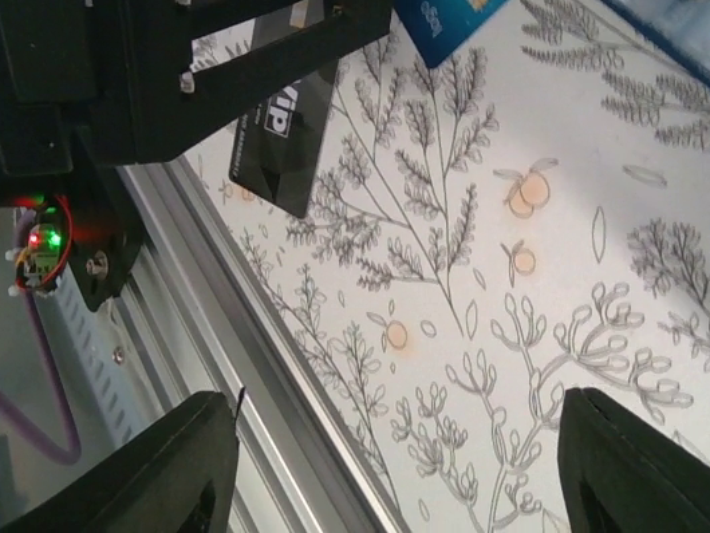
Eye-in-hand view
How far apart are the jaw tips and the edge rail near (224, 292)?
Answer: 0.181 m
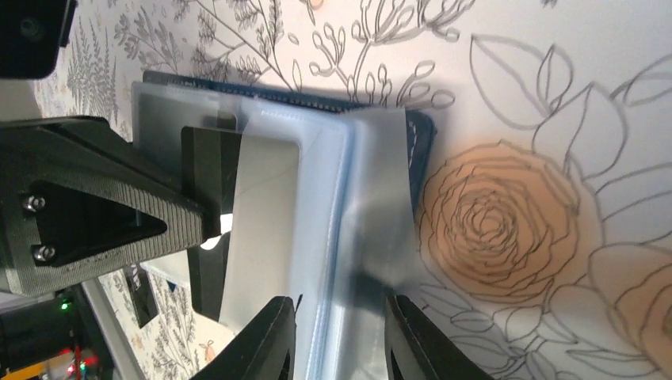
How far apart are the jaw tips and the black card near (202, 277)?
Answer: 0.083 m
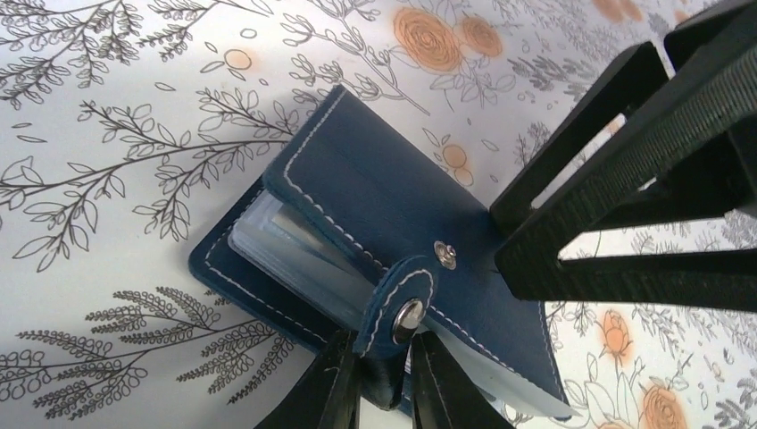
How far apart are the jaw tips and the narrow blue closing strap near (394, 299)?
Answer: 0.027 m
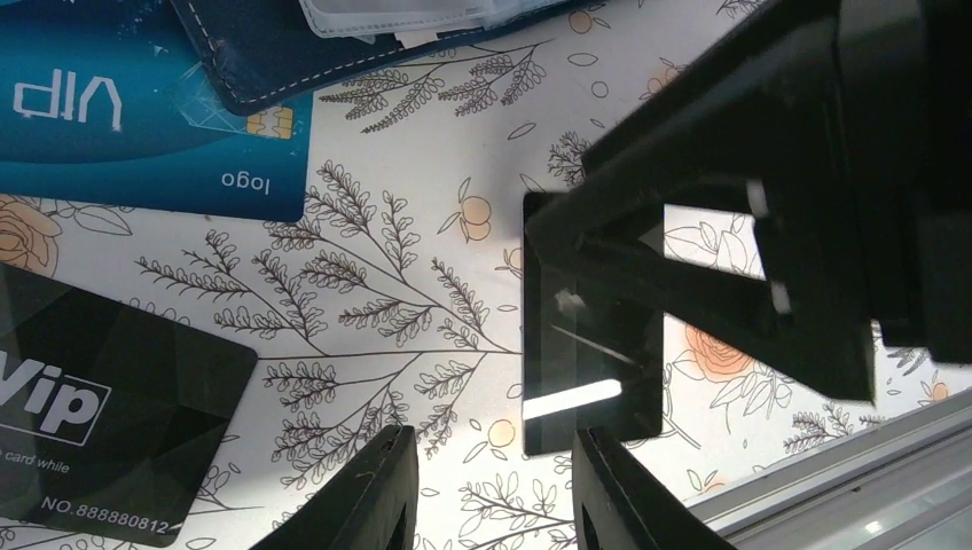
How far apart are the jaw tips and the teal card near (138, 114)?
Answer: 0.118 m
